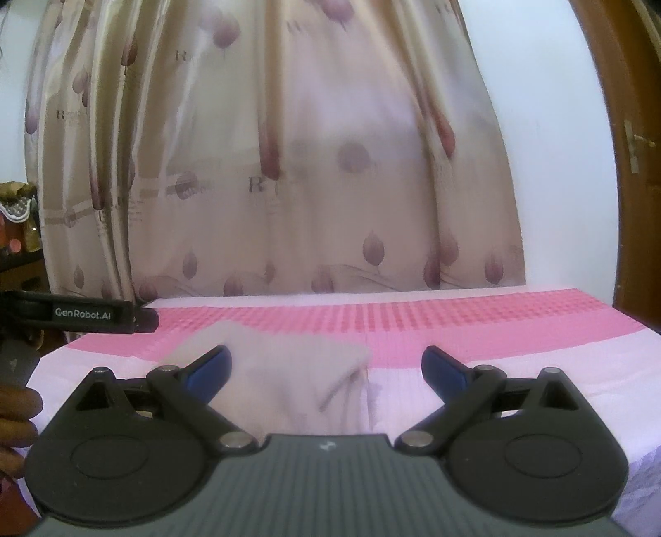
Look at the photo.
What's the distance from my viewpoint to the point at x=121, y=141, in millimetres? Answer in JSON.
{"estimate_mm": 684}
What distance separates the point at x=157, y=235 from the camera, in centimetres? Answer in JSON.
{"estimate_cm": 79.3}
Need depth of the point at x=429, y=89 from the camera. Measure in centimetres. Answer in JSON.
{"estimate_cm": 58.8}
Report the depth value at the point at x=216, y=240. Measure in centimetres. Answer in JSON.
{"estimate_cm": 80.2}
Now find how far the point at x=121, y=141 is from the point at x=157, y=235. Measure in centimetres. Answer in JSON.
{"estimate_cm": 30.8}
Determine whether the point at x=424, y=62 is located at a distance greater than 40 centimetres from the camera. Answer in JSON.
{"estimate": true}
